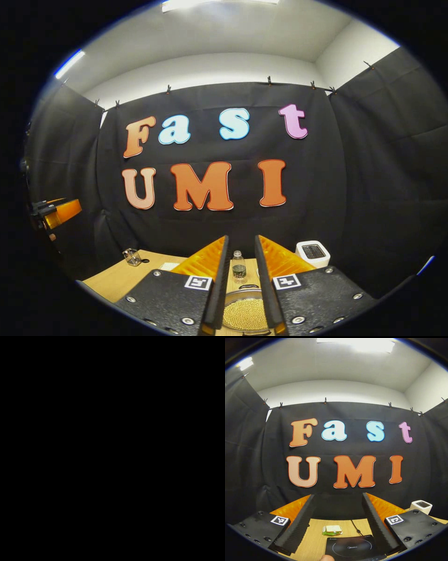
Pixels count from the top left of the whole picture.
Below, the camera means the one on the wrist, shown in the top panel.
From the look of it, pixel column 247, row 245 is 30.0in from the camera.
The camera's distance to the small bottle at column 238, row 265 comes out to 18.5in.
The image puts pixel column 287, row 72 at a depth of 47.2in.
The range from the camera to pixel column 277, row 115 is 33.8in.
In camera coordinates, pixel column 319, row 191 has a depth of 30.1in.
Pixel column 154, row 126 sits 34.9in from the camera.
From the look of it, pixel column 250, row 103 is 35.2in from the camera.
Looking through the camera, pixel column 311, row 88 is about 35.0in away.
